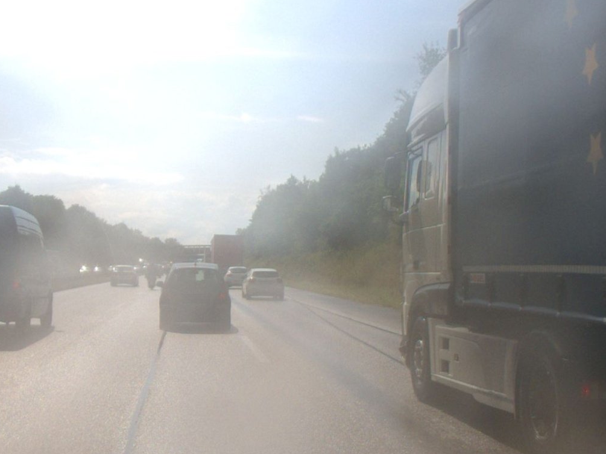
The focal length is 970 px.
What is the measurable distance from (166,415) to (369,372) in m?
4.86

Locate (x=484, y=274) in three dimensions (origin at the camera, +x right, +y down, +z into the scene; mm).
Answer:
(1668, 424, 9214)

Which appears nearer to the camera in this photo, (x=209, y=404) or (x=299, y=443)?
(x=299, y=443)

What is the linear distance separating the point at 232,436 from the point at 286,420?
48.5 inches

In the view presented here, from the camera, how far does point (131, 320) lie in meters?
26.0

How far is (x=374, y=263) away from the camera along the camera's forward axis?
65.1 meters

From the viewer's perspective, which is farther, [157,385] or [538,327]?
[157,385]

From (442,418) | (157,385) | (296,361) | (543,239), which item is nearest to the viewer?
(543,239)

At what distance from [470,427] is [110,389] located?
14.7ft

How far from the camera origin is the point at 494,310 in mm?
10337

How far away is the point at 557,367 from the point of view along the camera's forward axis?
24.5 ft

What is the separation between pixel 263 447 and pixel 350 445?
76cm

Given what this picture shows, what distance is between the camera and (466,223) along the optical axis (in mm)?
9855

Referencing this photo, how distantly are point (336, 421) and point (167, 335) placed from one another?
11.7 m

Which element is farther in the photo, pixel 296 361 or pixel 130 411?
pixel 296 361

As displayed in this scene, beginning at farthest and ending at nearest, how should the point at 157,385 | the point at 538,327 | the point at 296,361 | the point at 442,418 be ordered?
the point at 296,361 → the point at 157,385 → the point at 442,418 → the point at 538,327

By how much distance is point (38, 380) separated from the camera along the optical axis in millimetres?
12350

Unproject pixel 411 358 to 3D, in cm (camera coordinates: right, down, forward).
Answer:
(131, 153, 1201)

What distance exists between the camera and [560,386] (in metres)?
7.58

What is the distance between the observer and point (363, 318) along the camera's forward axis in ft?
94.8

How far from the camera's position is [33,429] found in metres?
8.63

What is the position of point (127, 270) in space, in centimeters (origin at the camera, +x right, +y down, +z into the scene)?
(-1240, 291, 6805)

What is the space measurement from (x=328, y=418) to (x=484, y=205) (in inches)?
102
